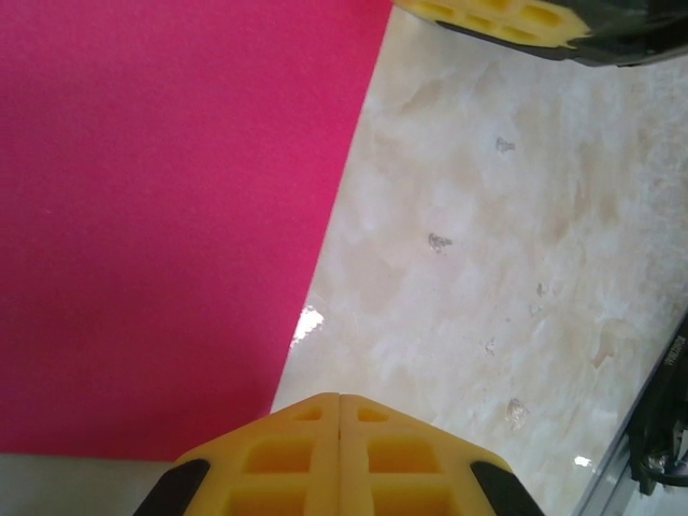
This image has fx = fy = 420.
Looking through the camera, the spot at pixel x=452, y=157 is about 6 in away.
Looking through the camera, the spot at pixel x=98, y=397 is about 3 in away.
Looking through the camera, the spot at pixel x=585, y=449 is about 10 in away.
